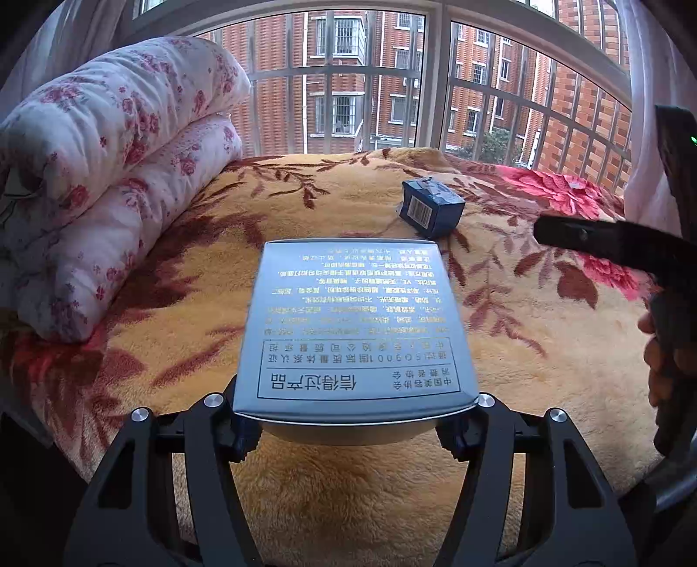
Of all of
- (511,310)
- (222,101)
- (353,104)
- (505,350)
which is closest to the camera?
(505,350)

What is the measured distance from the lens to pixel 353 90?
581 mm

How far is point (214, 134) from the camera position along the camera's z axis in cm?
39.5

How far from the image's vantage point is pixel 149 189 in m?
0.259

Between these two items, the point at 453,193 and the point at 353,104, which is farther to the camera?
the point at 353,104

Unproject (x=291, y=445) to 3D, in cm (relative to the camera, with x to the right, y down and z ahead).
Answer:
(-3.3, 9.0, 12.6)

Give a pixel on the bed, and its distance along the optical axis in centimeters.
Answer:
(305, 502), 10.5 centimeters

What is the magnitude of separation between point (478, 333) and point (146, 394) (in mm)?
274

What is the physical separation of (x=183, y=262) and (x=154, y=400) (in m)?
0.192

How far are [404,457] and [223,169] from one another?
54.2 centimetres

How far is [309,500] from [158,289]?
0.832 feet

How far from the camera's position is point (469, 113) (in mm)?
585

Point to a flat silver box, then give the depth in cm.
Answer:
(357, 323), 6.9 cm

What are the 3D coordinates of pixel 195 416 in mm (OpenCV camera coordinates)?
(-48, 42, 66)

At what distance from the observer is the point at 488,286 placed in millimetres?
274

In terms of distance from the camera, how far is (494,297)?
26.3 centimetres

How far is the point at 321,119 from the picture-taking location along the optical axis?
2.106 ft

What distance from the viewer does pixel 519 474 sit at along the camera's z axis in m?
0.108

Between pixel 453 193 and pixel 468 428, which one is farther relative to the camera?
pixel 453 193
